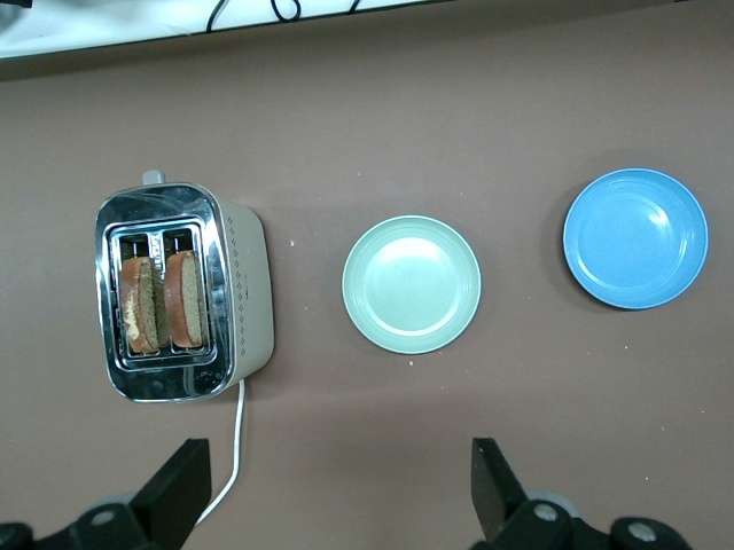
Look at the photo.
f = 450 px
Q1. what's the side-to-side gap from the fingers to the slice at x=135, y=274
[centimetres]
A1. left by 23.7 cm

Q2. Left/right offset of the toaster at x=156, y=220 with respect to the end effector? [centimetres]
A2. left by 23.1 cm

Q3. 60 cm forward along the gripper axis — would that still leave it short of the toaster? Write 1 for yes and 0 for no.
A3. 0

Q4. From the hand camera, give the toaster's vertical offset from the gripper centerline. [centimetres]
A4. up by 10.0 cm

Q5. How much more forward travel do the fingers need to be level with the slice at x=135, y=274? [centimetres]
A5. ~30.3 cm

